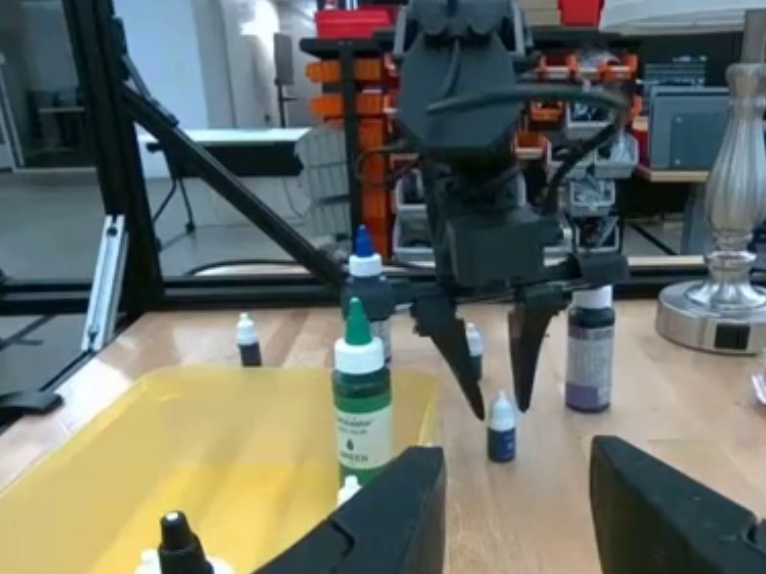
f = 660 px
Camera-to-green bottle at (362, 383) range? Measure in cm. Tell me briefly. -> It's 36.5 centimetres away.
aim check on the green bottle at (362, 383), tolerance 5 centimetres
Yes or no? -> no
